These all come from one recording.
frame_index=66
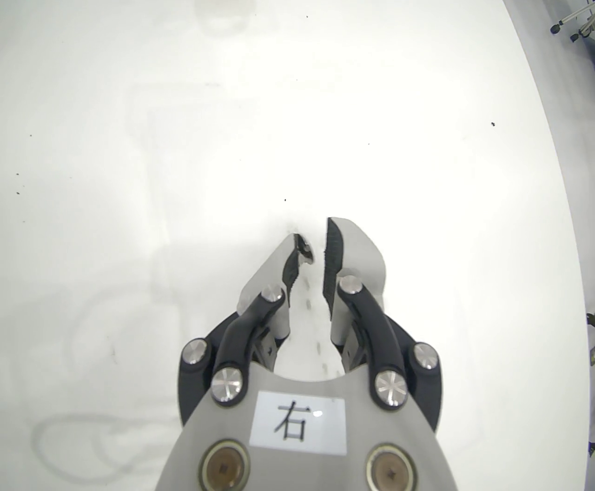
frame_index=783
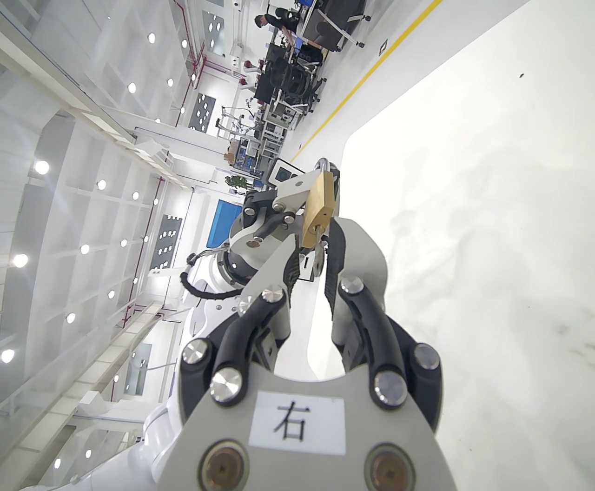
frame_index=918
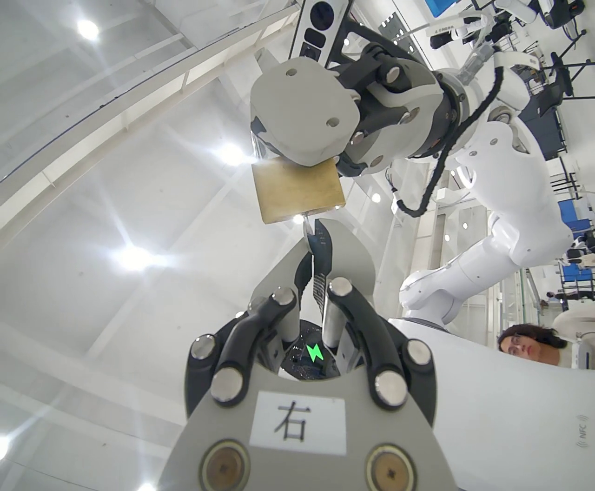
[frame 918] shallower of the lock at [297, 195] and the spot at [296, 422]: The spot at [296, 422].
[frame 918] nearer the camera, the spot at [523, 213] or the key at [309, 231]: The key at [309, 231].
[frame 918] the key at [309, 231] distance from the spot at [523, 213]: 15 in.
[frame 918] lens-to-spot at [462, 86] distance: 9 in.
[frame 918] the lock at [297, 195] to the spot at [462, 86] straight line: 9 in.
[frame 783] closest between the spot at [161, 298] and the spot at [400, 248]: The spot at [400, 248].
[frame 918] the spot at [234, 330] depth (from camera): 3 in.
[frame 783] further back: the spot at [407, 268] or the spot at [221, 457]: The spot at [407, 268].
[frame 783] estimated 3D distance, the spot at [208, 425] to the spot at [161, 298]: 322 in.
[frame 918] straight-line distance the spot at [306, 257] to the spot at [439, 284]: 19 in.
